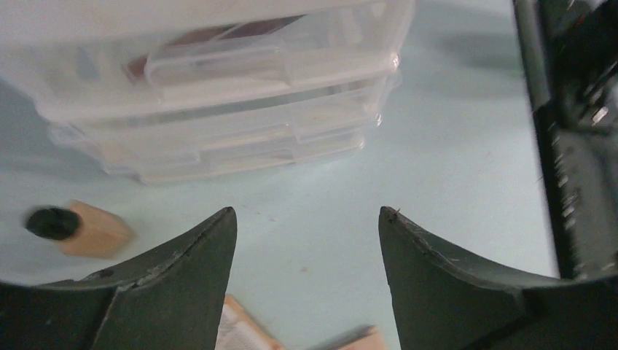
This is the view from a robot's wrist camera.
Would placing the black cap near (52, 222) require more free space than placing the beige bottle near (91, 233)?
Options: no | yes
no
To centre the beige bottle near (91, 233) in a zoomed-in view, which direction should the image itself be dragged, right or left?
Options: right | left
right
With only a small cloth at hand, which would be harder to cover completely, the beige bottle near (91, 233) or the black cap near (52, 222)?
Options: the black cap | the beige bottle
the beige bottle
